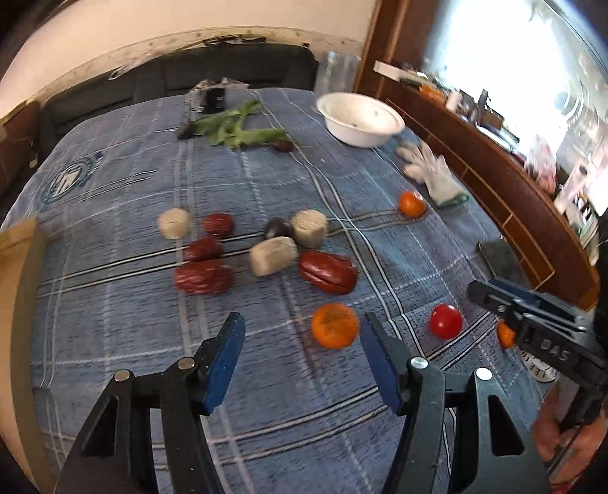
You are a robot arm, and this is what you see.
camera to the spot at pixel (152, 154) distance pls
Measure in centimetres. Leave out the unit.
27.0
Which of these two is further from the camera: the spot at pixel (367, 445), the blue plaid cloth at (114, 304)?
blue plaid cloth at (114, 304)
